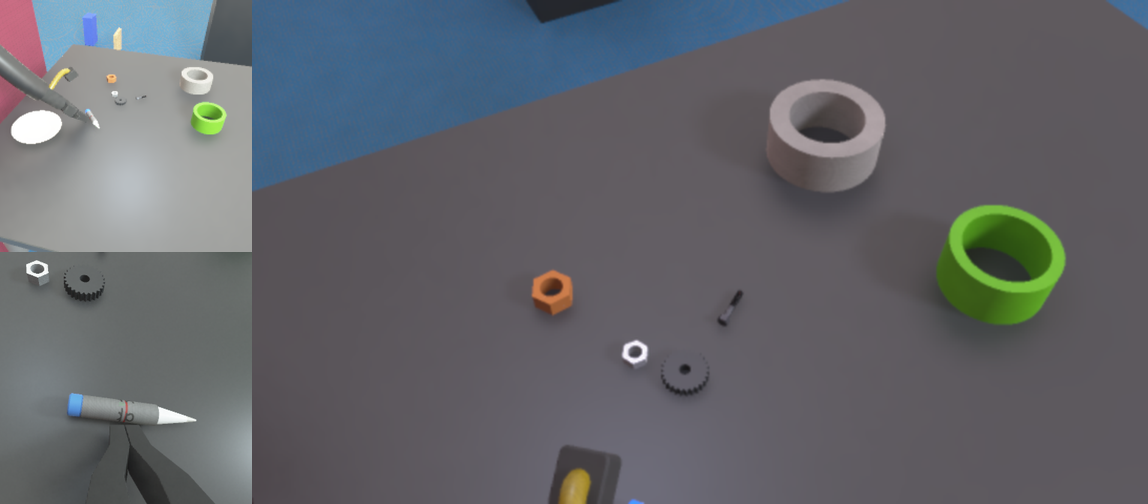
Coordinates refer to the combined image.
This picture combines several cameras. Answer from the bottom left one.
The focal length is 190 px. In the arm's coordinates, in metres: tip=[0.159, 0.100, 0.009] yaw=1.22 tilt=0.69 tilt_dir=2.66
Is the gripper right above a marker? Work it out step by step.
Marker: pixel (121, 411)
Where the gripper would land, going straight down: (119, 439)
Error right in the image ≈ -0.001 m
Error up in the image ≈ 0.018 m
Image right, in the arm's axes = (cos(yaw), sin(yaw)) = (cos(1.22), sin(1.22)) = (0.344, 0.939)
Image up, in the arm's axes = (-sin(yaw), cos(yaw)) = (-0.939, 0.344)
Move = error right · image right + error up · image up = -0.001 · (0.344, 0.939) + 0.018 · (-0.939, 0.344) = (-0.017, 0.005) m
Target = tip + move = (0.159, 0.100) + (-0.017, 0.005) = (0.142, 0.105) m
Distance to move = √((-0.017)² + 0.005²) = 0.018 m
Lined up (within 0.02 m)? 0.018 < 0.02, so yes
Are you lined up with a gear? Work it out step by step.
Gear: pixel (81, 287)
Where the gripper would land, going straight down: (119, 439)
Error right in the image ≈ -0.032 m
Error up in the image ≈ 0.133 m
Image right, in the arm's axes = (cos(yaw), sin(yaw)) = (cos(1.22), sin(1.22)) = (0.344, 0.939)
Image up, in the arm's axes = (-sin(yaw), cos(yaw)) = (-0.939, 0.344)
Move = error right · image right + error up · image up = -0.032 · (0.344, 0.939) + 0.133 · (-0.939, 0.344) = (-0.136, 0.016) m
Target = tip + move = (0.159, 0.100) + (-0.136, 0.016) = (0.023, 0.116) m
Distance to move = √((-0.136)² + 0.016²) = 0.137 m
Lined up (within 0.02 m)? 0.137 ≥ 0.02, so no
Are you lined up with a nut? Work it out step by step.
Nut: pixel (37, 269)
Where the gripper would land, going straight down: (119, 439)
Error right in the image ≈ -0.074 m
Error up in the image ≈ 0.157 m
Image right, in the arm's axes = (cos(yaw), sin(yaw)) = (cos(1.22), sin(1.22)) = (0.344, 0.939)
Image up, in the arm's axes = (-sin(yaw), cos(yaw)) = (-0.939, 0.344)
Move = error right · image right + error up · image up = -0.074 · (0.344, 0.939) + 0.157 · (-0.939, 0.344) = (-0.173, -0.015) m
Target = tip + move = (0.159, 0.100) + (-0.173, -0.015) = (-0.014, 0.085) m
Distance to move = √((-0.173)² + (-0.015)²) = 0.174 m
Lined up (within 0.02 m)? 0.174 ≥ 0.02, so no
